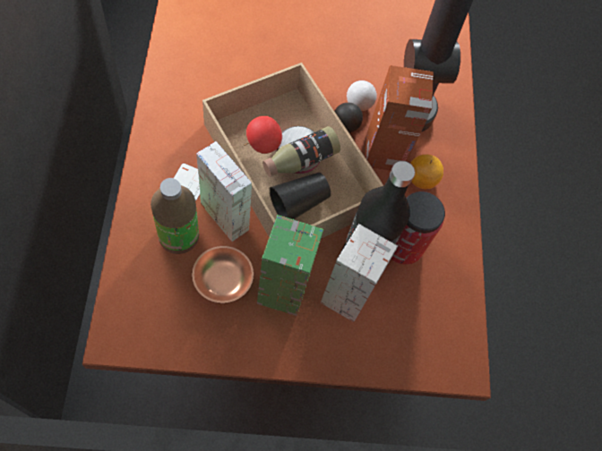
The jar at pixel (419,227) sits 102.0 centimeters from the camera.
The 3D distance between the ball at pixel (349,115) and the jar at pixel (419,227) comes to 29.1 centimeters.
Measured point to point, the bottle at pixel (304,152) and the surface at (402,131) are 17.0 centimeters apart.
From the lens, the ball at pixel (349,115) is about 120.5 centimeters away.
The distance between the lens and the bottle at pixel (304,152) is 112.5 centimeters.
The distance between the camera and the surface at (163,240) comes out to 108.0 centimeters.
